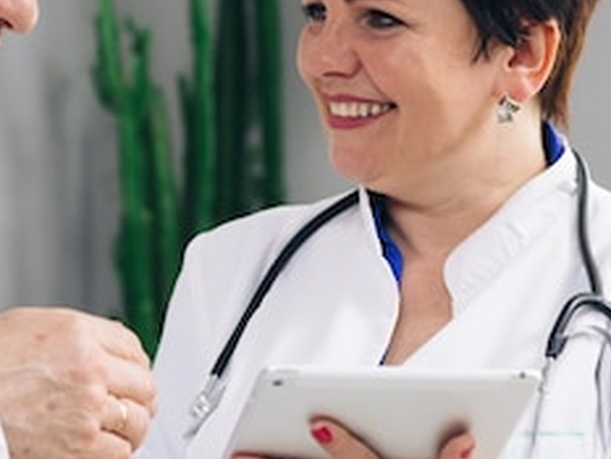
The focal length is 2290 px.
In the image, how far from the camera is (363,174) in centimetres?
206

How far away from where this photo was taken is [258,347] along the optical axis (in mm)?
2046

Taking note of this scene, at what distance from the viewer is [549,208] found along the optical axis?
2.06 meters

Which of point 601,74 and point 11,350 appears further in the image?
point 601,74

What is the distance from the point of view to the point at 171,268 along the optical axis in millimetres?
3685

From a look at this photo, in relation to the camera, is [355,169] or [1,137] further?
[1,137]

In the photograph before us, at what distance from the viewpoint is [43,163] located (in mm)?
3766

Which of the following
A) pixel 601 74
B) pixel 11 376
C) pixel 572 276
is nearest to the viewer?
pixel 11 376

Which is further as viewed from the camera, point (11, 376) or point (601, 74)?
point (601, 74)

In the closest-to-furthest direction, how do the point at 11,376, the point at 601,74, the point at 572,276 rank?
the point at 11,376 → the point at 572,276 → the point at 601,74

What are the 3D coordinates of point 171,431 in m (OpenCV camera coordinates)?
(-0.12, 0.18, 2.06)

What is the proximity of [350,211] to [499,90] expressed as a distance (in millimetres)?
180

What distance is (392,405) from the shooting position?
1.66m

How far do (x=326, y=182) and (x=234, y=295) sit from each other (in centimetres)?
162

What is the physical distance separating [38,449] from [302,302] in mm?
592

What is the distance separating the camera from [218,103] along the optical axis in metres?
3.72

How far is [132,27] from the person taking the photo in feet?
12.3

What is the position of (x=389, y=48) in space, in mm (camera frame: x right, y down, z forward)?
(75, -161, 2043)

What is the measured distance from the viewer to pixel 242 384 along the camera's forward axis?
202cm

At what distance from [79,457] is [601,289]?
0.60m

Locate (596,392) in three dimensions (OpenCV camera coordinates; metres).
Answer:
(0.24, 0.14, 1.93)

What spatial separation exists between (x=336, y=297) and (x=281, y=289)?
0.20ft

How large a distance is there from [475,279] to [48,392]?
614 millimetres
